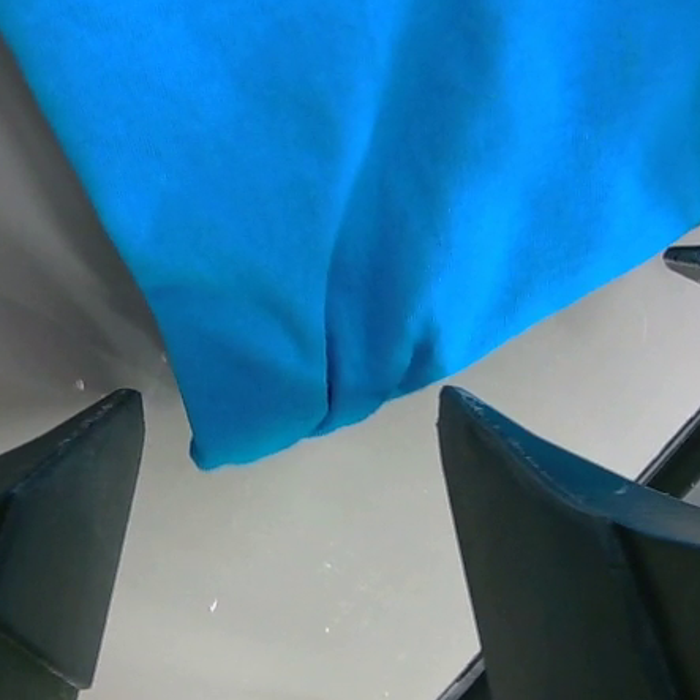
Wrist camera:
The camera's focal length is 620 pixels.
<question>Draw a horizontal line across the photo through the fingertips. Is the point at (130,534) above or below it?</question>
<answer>In the photo, the point at (130,534) is below the fingertips.</answer>
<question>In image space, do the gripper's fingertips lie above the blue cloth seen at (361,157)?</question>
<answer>No.</answer>
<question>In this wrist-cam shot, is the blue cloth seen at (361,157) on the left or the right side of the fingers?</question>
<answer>Pretty sure it's right.</answer>
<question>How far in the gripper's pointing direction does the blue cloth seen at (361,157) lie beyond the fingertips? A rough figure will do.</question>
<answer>Approx. 0.02m.</answer>
